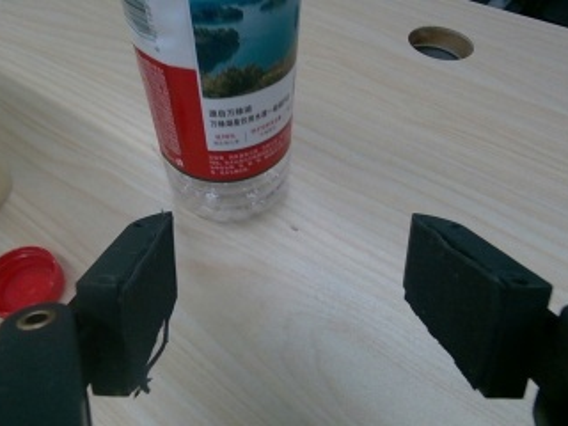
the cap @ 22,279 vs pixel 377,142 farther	pixel 377,142
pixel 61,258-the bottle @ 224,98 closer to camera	bottle @ 224,98
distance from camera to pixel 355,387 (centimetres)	15.5
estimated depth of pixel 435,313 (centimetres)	8.8
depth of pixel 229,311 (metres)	0.170
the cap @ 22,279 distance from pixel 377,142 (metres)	0.204
